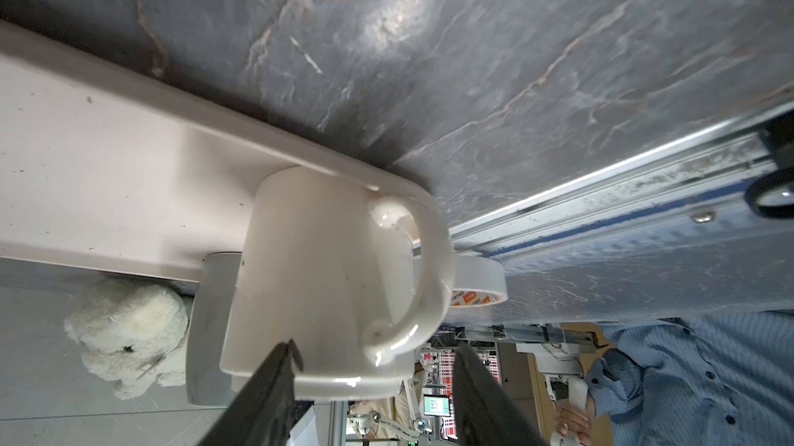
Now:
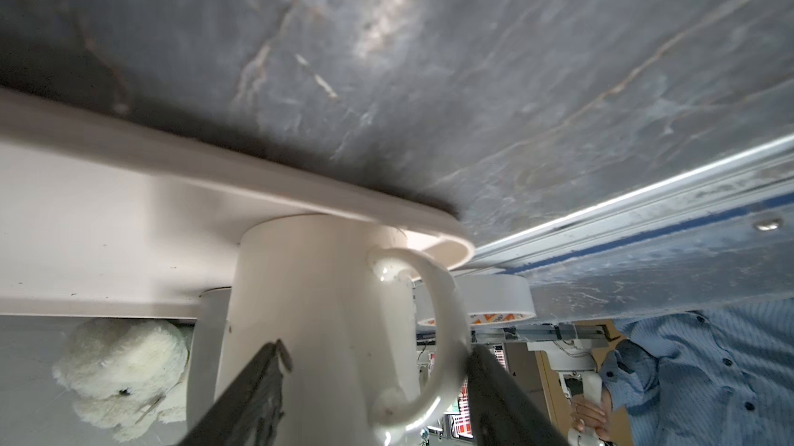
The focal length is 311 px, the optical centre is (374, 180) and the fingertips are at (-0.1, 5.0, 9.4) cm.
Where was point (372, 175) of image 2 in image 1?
[354, 145]
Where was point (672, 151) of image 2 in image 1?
[602, 139]
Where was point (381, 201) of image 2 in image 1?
[365, 168]
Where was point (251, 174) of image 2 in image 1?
[258, 132]
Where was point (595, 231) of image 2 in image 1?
[556, 217]
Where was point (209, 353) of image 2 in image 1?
[210, 316]
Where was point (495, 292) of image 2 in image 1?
[474, 274]
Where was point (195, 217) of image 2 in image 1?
[210, 172]
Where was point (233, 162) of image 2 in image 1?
[243, 121]
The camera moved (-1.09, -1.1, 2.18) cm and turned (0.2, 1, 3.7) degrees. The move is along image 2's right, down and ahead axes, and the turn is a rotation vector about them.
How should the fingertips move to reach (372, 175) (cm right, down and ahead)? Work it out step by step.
In image 1: (354, 145)
Lens distortion: small, but non-square pixels can throw off triangulation
Depth ≈ 10.6 cm
Right of the camera = (x - centre x) × depth / focal length = (372 - 374) × 10.6 / 311 = -0.1 cm
Down from the camera = (y - centre y) × depth / focal length = (175 - 180) × 10.6 / 311 = -0.2 cm
Offset = (right, down, depth) - fingertips = (-0.1, -0.2, 10.6) - (-0.1, 5.0, 9.4) = (0.0, -5.2, 1.2) cm
Between the fingers? no
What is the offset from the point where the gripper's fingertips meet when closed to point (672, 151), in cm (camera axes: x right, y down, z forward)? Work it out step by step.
In image 1: (602, 139)
Lens distortion: small
Without the rotation = (602, 139) rotated by (-0.2, -1, -3.7) degrees = (591, 126)
Parallax in x = 591 - 672 = -81 px
Pixels from centre = 591 - 374 = 217 px
Depth = (focal length × move right - pixels from centre × move ahead) / parallax = (311 × (-1.09) - 217 × 2.18) / (-81) = (-338.99 - 473.06) / (-81) = -812.05 / (-81) = 10.0 cm
Right of the camera = (x - centre x) × depth / focal length = (672 - 374) × 10.0 / 311 = 9.6 cm
Down from the camera = (y - centre y) × depth / focal length = (151 - 180) × 10.0 / 311 = -0.9 cm
Offset = (right, down, depth) - fingertips = (9.6, -0.9, 10.0) - (-0.1, 5.0, 9.4) = (9.7, -5.9, 0.6) cm
Between the fingers? no
